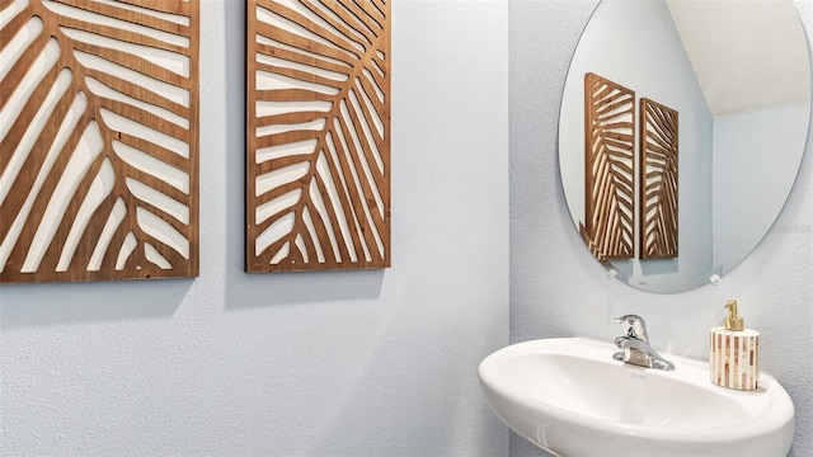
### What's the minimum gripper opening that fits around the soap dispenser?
0.09 m.

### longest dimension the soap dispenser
0.16 m.

